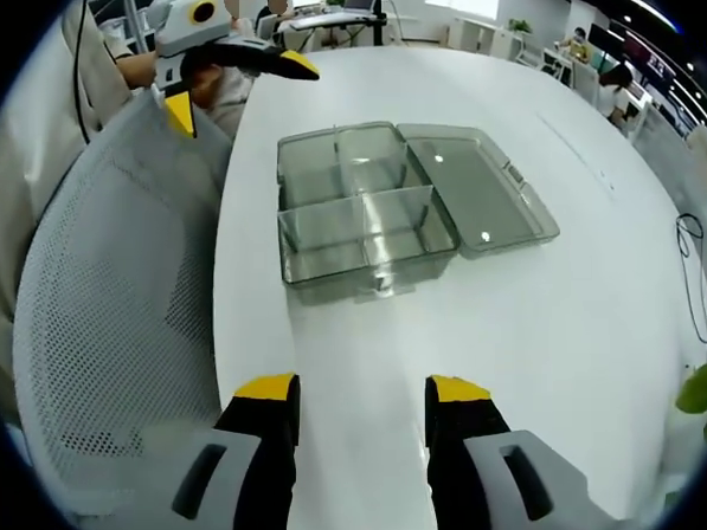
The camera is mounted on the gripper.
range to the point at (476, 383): 15 cm.
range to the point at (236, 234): 22 cm.
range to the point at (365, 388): 16 cm.
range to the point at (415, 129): 23 cm.
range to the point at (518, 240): 16 cm.
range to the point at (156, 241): 20 cm.
